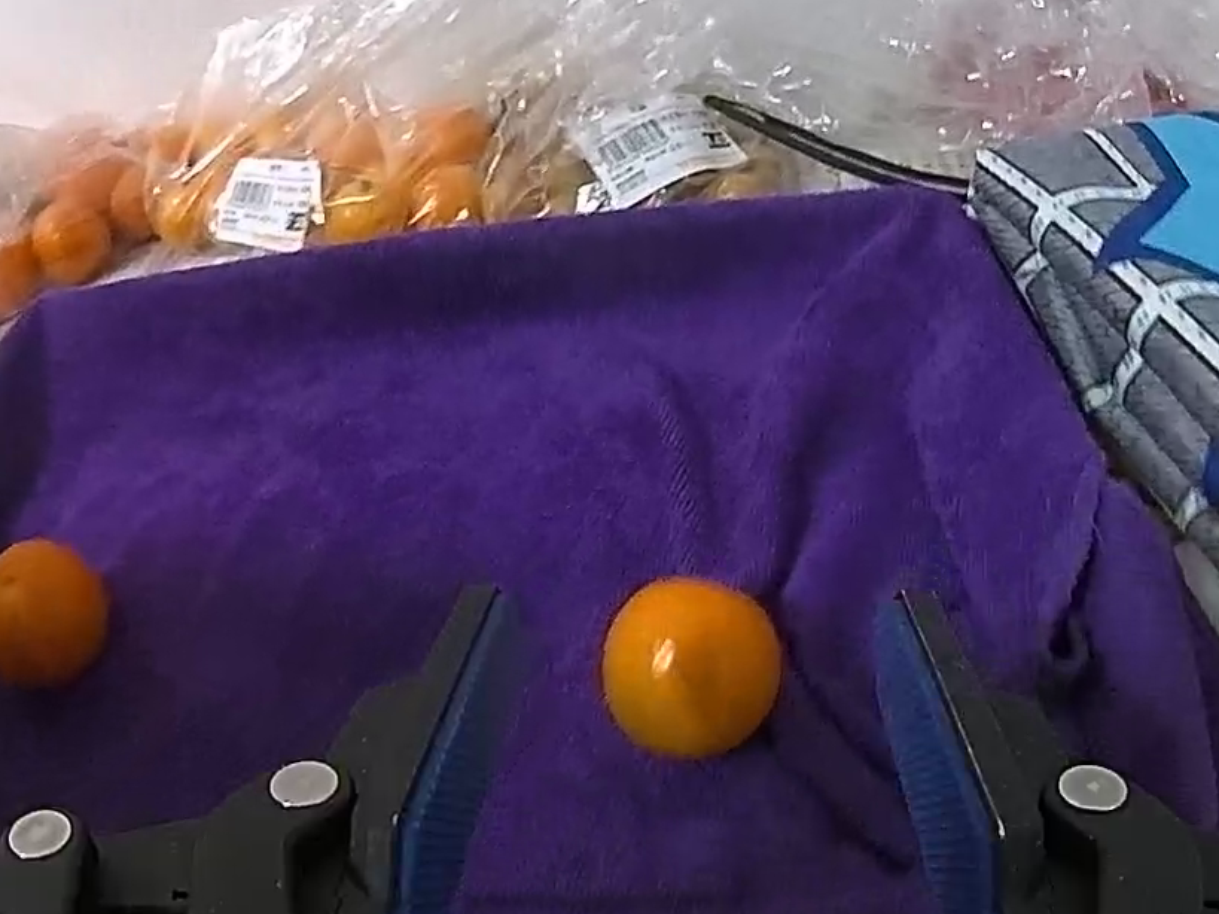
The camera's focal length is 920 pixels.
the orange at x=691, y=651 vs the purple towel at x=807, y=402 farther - The purple towel.
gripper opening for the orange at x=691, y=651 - 3.4 centimeters.
